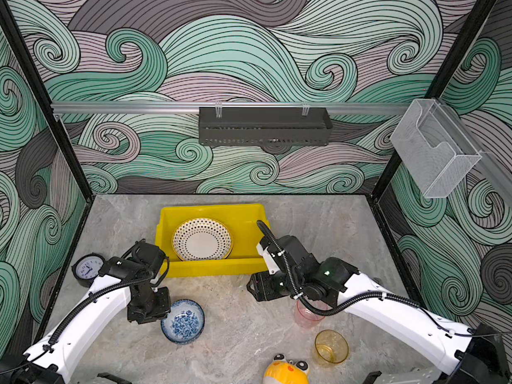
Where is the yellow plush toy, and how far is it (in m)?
(286, 382), 0.722 m
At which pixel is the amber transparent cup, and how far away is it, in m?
(331, 348), 0.838 m
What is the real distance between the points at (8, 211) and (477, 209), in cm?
124.5
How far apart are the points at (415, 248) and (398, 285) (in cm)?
16.3
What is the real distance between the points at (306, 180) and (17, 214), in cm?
100.2
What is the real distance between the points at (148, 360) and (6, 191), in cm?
59.2
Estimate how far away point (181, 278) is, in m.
0.990
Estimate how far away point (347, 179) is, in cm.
122.7
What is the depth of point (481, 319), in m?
0.787
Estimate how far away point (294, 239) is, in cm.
60.2
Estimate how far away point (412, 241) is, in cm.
105.5
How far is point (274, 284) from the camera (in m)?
0.679
